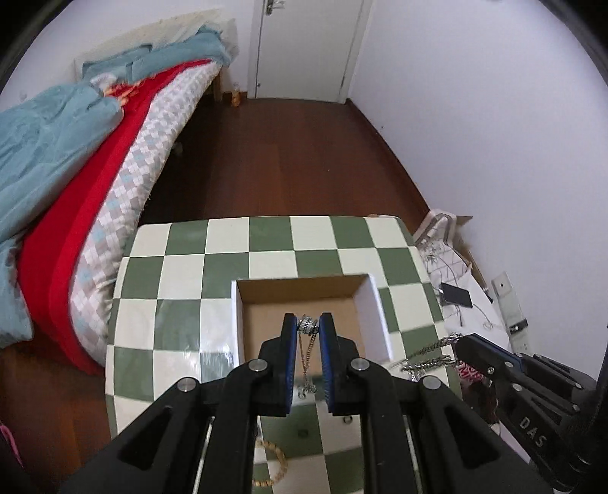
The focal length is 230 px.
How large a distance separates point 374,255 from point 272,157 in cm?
106.0

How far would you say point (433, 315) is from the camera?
36.2cm

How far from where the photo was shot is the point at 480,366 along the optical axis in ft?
0.382

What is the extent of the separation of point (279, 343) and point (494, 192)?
98.0 cm

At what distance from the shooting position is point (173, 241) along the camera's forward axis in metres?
0.363

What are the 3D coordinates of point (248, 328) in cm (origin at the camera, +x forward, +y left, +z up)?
(30.8, 8.1, -9.7)

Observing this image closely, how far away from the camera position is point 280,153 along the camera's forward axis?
1.270 metres

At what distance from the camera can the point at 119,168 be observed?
0.413 meters

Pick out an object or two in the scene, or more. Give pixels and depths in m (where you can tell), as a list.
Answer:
- open cardboard box (374, 304): 0.288 m
- checkered table (182, 274): 0.335 m
- silver chain (306, 357)

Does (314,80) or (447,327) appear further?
(314,80)

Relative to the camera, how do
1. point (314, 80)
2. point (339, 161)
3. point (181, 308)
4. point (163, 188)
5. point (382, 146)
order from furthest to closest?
point (314, 80) → point (382, 146) → point (339, 161) → point (163, 188) → point (181, 308)

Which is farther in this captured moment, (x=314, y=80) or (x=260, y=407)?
(x=314, y=80)

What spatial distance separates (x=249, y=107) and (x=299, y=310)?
1893 millimetres

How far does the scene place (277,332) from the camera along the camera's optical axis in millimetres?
312

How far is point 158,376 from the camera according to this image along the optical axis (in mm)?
246

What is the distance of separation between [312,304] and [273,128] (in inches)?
58.32

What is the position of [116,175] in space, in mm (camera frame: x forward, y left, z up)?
(403, 464, 204)

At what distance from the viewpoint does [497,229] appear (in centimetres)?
66.9
